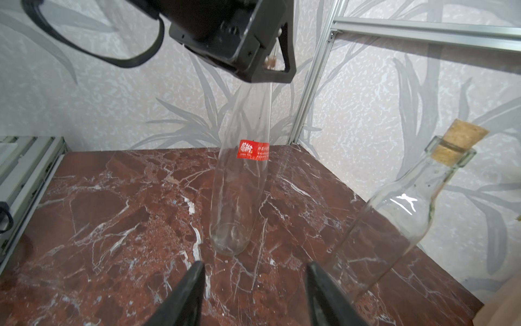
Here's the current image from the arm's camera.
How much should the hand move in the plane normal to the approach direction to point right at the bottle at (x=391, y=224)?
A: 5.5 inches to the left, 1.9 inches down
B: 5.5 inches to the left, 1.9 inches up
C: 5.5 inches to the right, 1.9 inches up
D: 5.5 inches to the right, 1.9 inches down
D
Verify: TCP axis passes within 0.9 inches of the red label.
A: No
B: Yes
B
